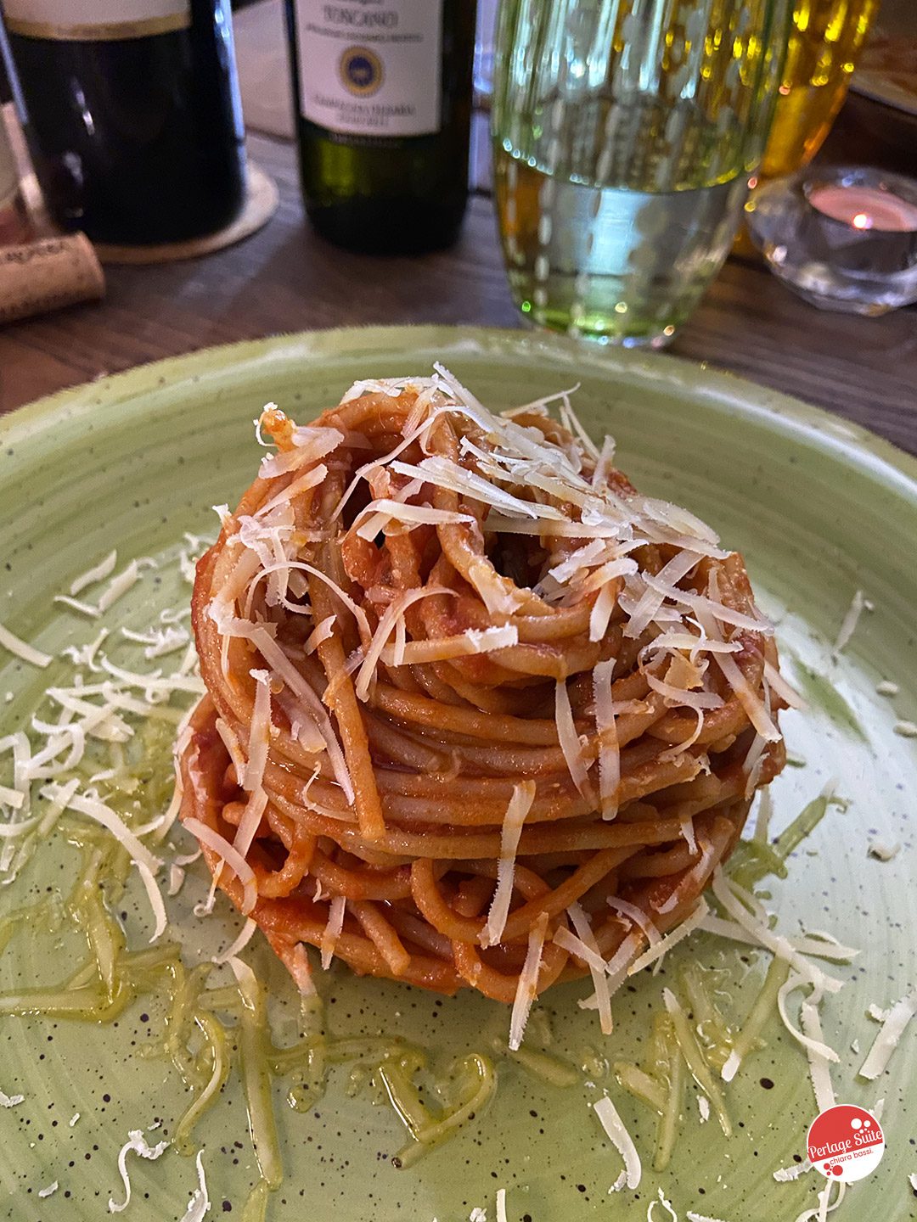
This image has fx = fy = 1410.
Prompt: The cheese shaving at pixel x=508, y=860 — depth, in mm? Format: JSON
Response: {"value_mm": 213}

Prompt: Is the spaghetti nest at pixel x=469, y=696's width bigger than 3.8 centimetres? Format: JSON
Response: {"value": true}

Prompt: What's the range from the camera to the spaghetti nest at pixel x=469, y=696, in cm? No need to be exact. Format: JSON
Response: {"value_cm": 21}

